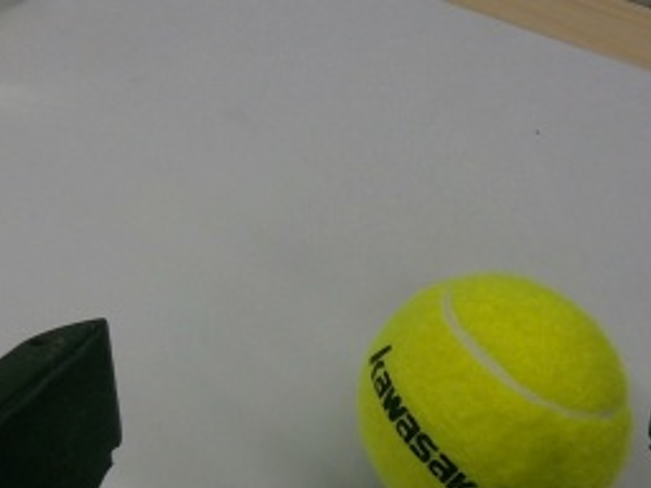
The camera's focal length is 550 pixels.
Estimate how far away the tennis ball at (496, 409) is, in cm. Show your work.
True size ≈ 6.0 cm
Opposite edges: (359, 409), (626, 409)
Size in the image = 626 - 359 = 267 px
Distance from the camera = focal length * true size / size in the image = 550 * 6.0 / 267 = 12.4 cm
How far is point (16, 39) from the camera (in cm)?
29.6
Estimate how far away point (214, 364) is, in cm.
18.9
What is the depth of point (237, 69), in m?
0.274
